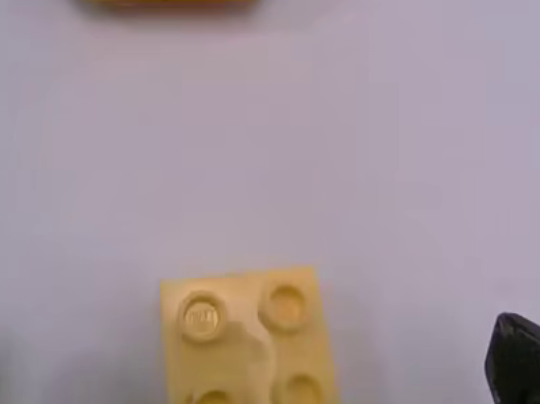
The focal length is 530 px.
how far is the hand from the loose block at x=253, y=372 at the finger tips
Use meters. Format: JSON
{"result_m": 0.007}
